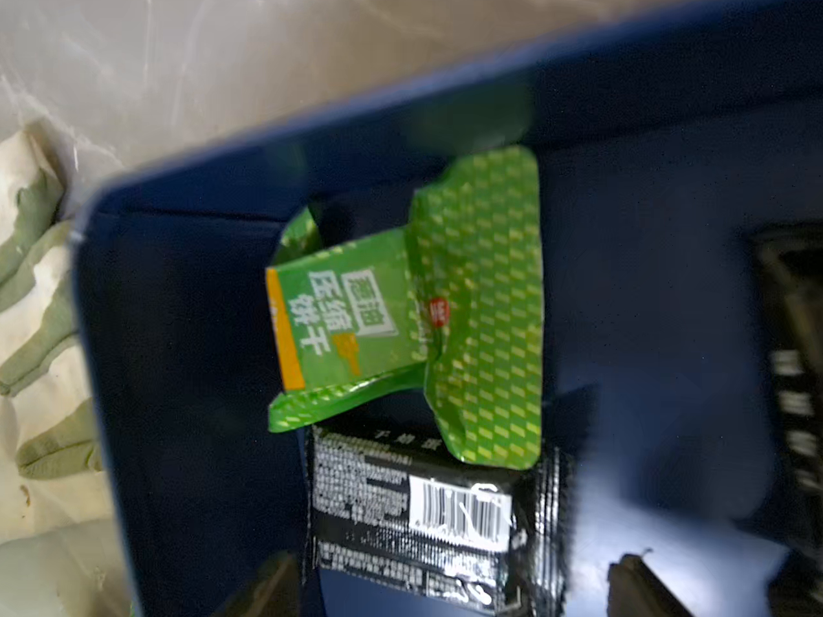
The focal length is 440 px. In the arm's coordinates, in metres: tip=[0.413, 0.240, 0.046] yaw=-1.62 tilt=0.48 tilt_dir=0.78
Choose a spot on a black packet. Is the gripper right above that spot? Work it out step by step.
Black packet: at (437, 528)
Spot straight below the gripper: (469, 527)
Error right in the image ≈ -0.010 m
Error up in the image ≈ -0.002 m
Image right, in the arm's axes = (cos(yaw), sin(yaw)) = (cos(-1.62), sin(-1.62)) = (-0.049, -0.999)
Image up, in the arm's axes = (-sin(yaw), cos(yaw)) = (0.999, -0.049)
Move = error right × image right + error up × image up = -0.010 × (-0.049, -0.999) + (-0.002) × (0.999, -0.049) = (-0.002, 0.010) m
Target = tip + move = (0.413, 0.240) + (-0.002, 0.010) = (0.411, 0.250) m
Distance to move = √((-0.002)² + 0.010²) = 0.010 m
Lined up (within 0.02 m)? 0.010 < 0.02, so yes
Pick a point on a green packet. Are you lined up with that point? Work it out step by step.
Green packet: at (349, 334)
Spot straight below the gripper: (469, 527)
Error right in the image ≈ -0.030 m
Error up in the image ≈ 0.047 m
Image right, in the arm's axes = (cos(yaw), sin(yaw)) = (cos(-1.62), sin(-1.62)) = (-0.049, -0.999)
Image up, in the arm's axes = (-sin(yaw), cos(yaw)) = (0.999, -0.049)
Move = error right × image right + error up × image up = -0.030 × (-0.049, -0.999) + 0.047 × (0.999, -0.049) = (0.048, 0.028) m
Target = tip + move = (0.413, 0.240) + (0.048, 0.028) = (0.461, 0.268) m
Distance to move = √(0.048² + 0.028²) = 0.056 m
Lined up (within 0.02 m)? 0.056 ≥ 0.02, so no
